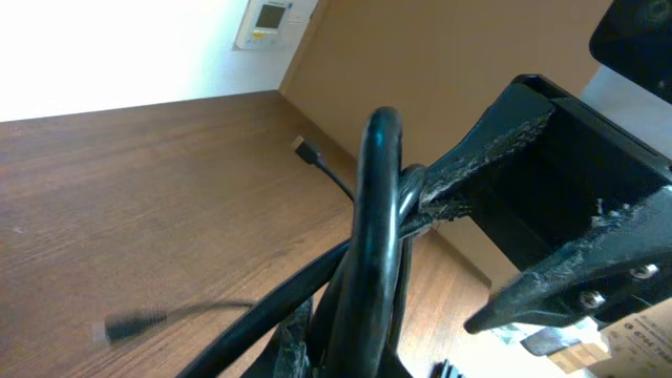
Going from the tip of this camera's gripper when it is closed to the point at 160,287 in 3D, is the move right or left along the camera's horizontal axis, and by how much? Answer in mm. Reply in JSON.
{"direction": "left", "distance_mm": 233}

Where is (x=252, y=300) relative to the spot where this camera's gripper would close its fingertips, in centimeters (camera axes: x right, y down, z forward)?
(-12.3, 13.0, 40.6)

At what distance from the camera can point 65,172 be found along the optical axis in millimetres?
496

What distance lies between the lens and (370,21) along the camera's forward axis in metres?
0.846

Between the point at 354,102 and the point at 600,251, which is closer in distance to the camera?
the point at 600,251

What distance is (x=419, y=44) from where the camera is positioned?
80.4cm

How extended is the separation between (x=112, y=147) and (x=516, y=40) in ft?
2.631

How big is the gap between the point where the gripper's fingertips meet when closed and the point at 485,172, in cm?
9.5

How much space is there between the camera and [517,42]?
2.316 feet

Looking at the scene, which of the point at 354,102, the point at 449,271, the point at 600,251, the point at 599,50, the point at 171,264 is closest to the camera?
the point at 600,251

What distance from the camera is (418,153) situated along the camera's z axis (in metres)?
0.878

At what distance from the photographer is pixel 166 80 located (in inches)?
26.96

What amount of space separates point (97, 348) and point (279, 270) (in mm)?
261

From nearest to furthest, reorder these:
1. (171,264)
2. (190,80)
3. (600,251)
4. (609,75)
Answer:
(600,251), (609,75), (171,264), (190,80)

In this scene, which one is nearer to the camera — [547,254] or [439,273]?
[547,254]

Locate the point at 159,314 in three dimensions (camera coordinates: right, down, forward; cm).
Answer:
(-22.3, 15.7, 42.4)

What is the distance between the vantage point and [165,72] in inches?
26.40

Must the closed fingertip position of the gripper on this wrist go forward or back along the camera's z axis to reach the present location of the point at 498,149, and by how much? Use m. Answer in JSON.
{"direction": "forward", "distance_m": 0.042}

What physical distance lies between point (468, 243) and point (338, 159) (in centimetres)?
40.3

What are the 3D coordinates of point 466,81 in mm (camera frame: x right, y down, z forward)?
(297, -247, 775)

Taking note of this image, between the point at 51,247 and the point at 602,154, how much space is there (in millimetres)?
545

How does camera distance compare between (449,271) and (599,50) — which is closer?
(599,50)

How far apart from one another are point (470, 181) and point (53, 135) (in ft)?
2.088

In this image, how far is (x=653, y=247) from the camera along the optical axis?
0.347 feet

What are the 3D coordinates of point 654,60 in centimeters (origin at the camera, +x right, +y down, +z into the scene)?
(11.2, -4.6, 11.9)

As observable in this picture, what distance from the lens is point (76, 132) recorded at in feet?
1.824

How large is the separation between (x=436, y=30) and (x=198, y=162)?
0.595 m
